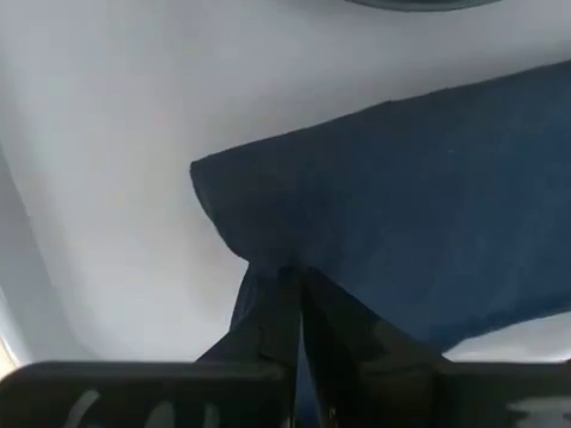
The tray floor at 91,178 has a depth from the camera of 15 centimetres.
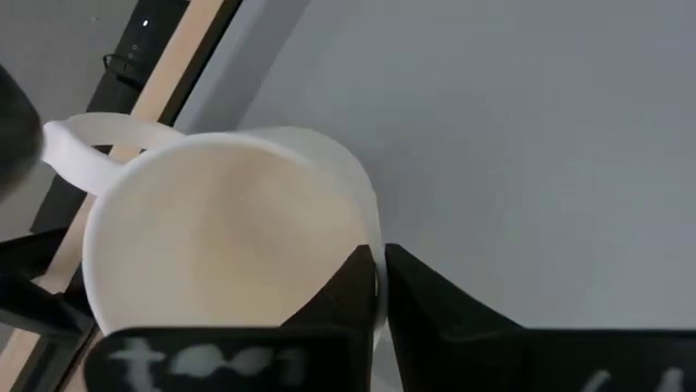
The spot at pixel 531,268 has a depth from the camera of 20 centimetres.
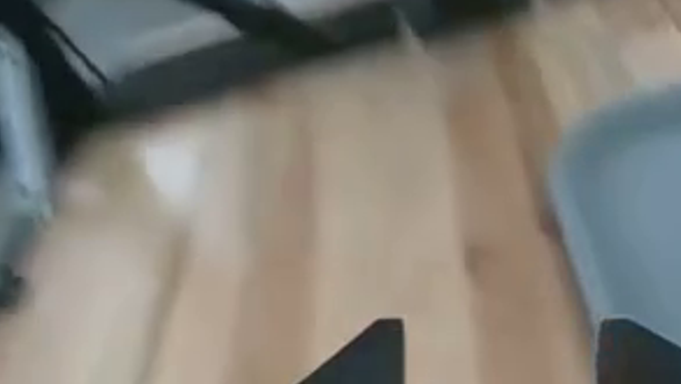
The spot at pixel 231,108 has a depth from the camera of 64 centimetres.
